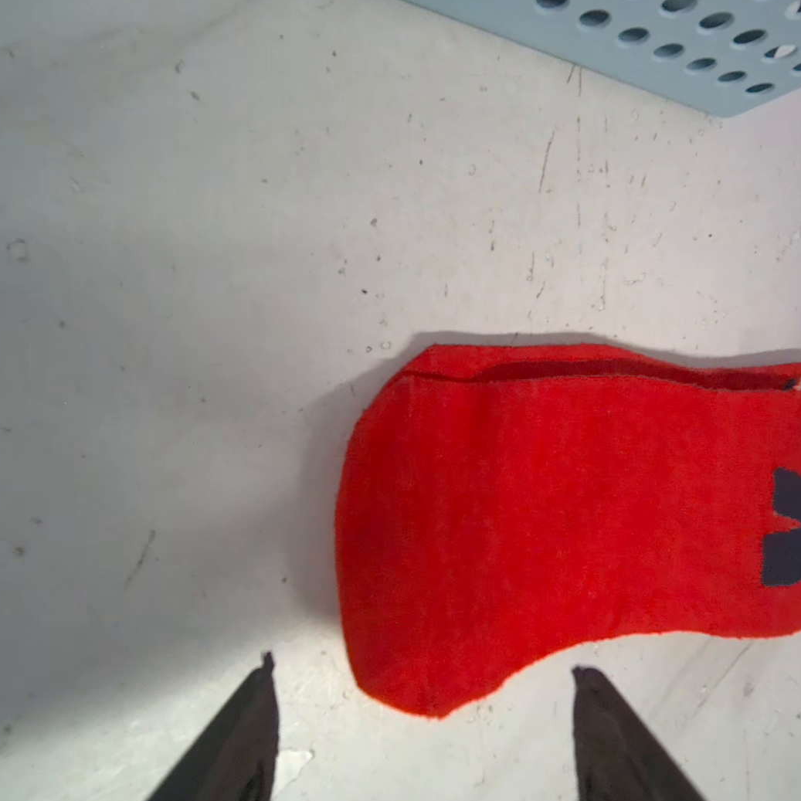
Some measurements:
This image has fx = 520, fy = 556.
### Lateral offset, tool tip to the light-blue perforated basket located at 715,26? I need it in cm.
Looks like 8.0 centimetres to the right.

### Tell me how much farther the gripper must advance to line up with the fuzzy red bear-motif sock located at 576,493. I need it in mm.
The fuzzy red bear-motif sock located at 576,493 is 71 millimetres ahead.

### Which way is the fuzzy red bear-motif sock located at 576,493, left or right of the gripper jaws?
Should be right.

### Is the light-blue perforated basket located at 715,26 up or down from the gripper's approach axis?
For pointing at the light-blue perforated basket located at 715,26, the required vertical shift in the gripper's frame is up.

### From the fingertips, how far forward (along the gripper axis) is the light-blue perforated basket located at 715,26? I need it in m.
That'd be 0.114 metres.

